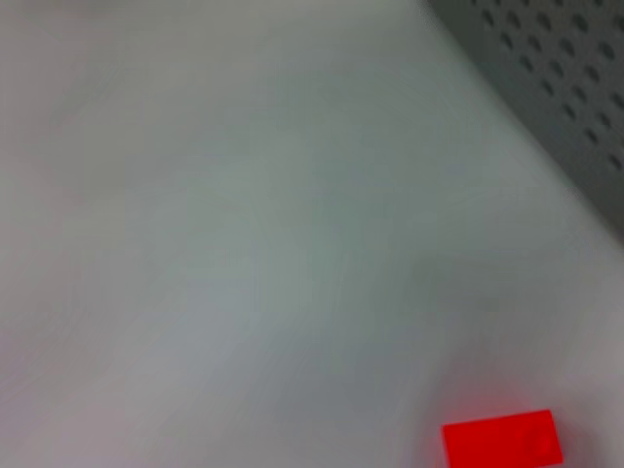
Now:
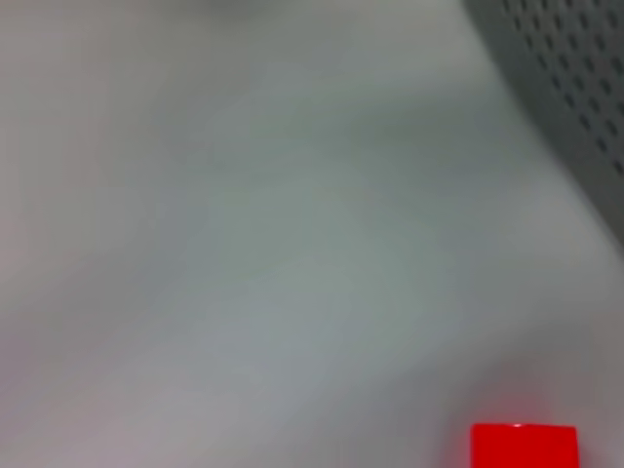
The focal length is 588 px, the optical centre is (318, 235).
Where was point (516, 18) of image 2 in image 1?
out of view
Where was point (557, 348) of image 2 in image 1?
[525, 323]
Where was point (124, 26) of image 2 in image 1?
out of view
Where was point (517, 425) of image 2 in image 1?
[489, 420]
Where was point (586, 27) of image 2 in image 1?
out of view
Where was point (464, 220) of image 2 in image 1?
[408, 193]
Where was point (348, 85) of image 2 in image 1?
[260, 52]
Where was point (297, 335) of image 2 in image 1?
[240, 353]
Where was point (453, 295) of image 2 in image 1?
[406, 281]
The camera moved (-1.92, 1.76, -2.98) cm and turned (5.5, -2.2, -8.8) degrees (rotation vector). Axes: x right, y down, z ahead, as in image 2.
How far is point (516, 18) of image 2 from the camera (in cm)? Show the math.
Same point in image 1: out of view, so can't triangulate
Depth by eye ≈ 23.4 cm
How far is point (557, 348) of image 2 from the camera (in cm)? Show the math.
Same point in image 1: (525, 323)
Lens distortion: small
With the camera's turn undone = (525, 323) rotated by (-5.5, 2.2, 8.8) degrees = (535, 417)
Shift in y = 417 - 348 = 69 px
Pixels from centre = 417 - 235 = 182 px
Depth = (focal length · move down - pixels from centre · move ahead) / shift = (588 · 1.76 - 182 · (-2.98)) / 69 = (1034.88 - (-542.36)) / 69 = 1577.24 / 69 = 22.9 cm
